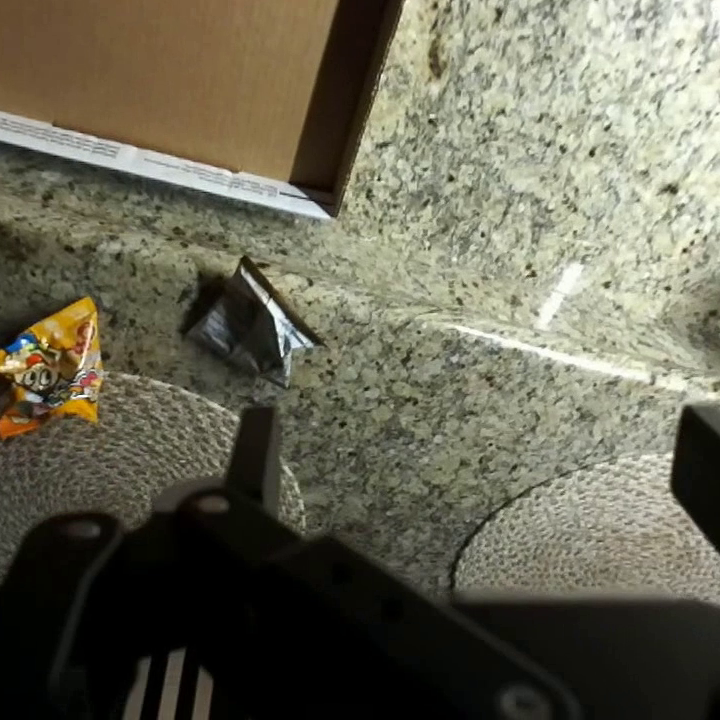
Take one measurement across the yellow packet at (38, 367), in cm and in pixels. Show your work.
Actual span ≈ 7.1 cm
Opposite edges: (4, 374), (100, 357)
Span in pixels = √((100 - 4)² + (374 - 357)²) = 97 px
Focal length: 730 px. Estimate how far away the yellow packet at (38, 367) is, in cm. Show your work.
Depth = focal length · actual span / span in pixels = 730 · 7.1 / 97 = 53.4 cm
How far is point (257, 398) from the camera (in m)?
0.633
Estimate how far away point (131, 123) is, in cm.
59.0
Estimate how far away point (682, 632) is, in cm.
9.0
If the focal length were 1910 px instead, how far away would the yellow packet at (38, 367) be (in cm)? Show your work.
Depth = focal length · actual span / span in pixels = 1910 · 7.1 / 97 = 139.8 cm
